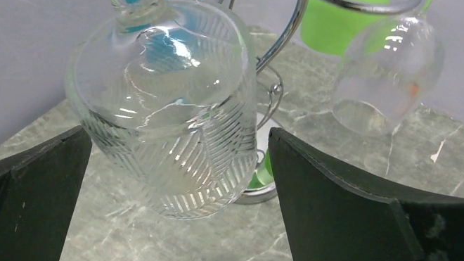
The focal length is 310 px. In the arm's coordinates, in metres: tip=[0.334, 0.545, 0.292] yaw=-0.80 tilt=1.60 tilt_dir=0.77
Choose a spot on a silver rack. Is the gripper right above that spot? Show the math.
Silver rack: at (263, 192)
Going straight down, the gripper lands at: (177, 134)
Error right in the picture ≈ 0.082 m
Error up in the picture ≈ 0.086 m, ignoring height (the point only appears below the landing spot because of the viewpoint)
Picture right, in the arm's axes = (cos(yaw), sin(yaw)) = (cos(-0.80), sin(-0.80)) = (0.697, -0.717)
Picture up, in the arm's axes = (-sin(yaw), cos(yaw)) = (0.717, 0.697)
Move = error right * picture right + error up * picture up = 0.082 * (0.697, -0.717) + 0.086 * (0.717, 0.697) = (0.119, 0.001) m
New position = tip + move = (0.334, 0.545) + (0.119, 0.001) = (0.453, 0.546) m
Distance to move = sqrt(0.119^2 + 0.001^2) = 0.119 m
Lined up (within 0.02 m)? 0.119 >= 0.02, so no
